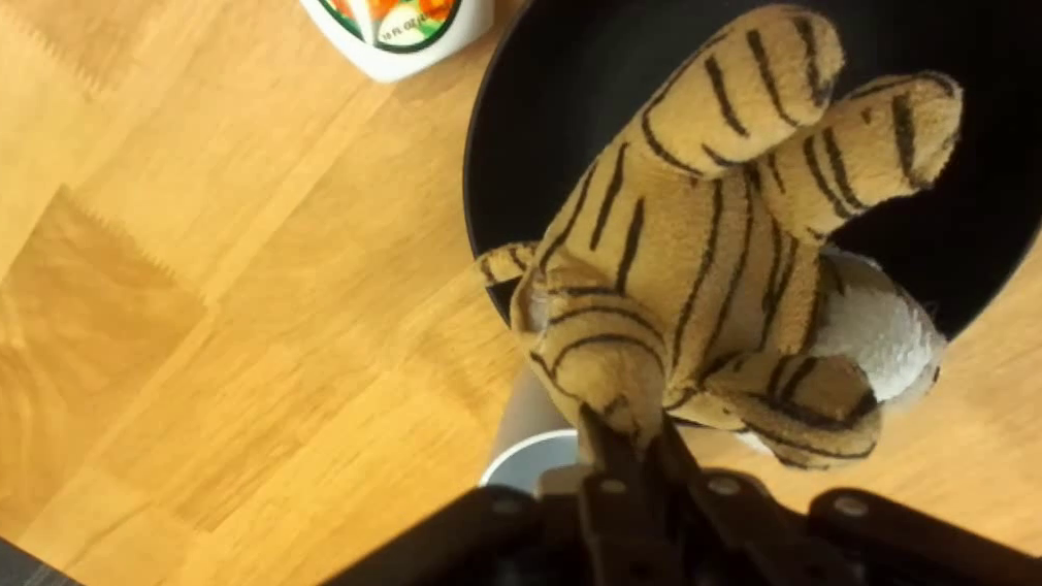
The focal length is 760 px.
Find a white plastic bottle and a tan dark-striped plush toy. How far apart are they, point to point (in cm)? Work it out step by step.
White plastic bottle: pixel (395, 34), depth: about 23.4 cm
Tan dark-striped plush toy: pixel (698, 316), depth: about 16.7 cm
Difference across the image: about 11.9 cm
Depth difference = 23.4 - 16.7 = 6.7 cm
Straight-line distance = sqrt(difference across the image^2 + depth difference^2) = sqrt(11.9^2 + 6.7^2) = 13.7 cm
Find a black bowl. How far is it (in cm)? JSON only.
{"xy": [588, 55], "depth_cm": 25.7}
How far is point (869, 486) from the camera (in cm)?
36.5
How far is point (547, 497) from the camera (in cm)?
13.3
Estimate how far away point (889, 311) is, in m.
0.172
